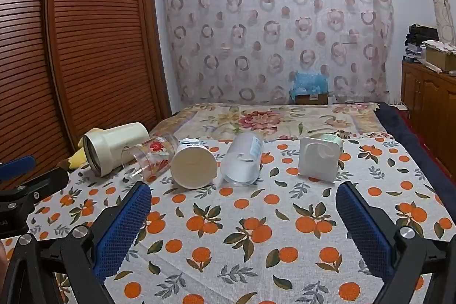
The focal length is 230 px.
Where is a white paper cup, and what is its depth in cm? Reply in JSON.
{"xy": [194, 165], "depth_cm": 33.0}
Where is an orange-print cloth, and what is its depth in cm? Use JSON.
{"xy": [259, 265], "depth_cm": 19.7}
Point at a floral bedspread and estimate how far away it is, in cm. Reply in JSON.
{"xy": [217, 121], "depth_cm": 139.8}
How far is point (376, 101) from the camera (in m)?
1.95
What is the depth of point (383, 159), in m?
0.34
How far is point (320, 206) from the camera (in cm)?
26.9
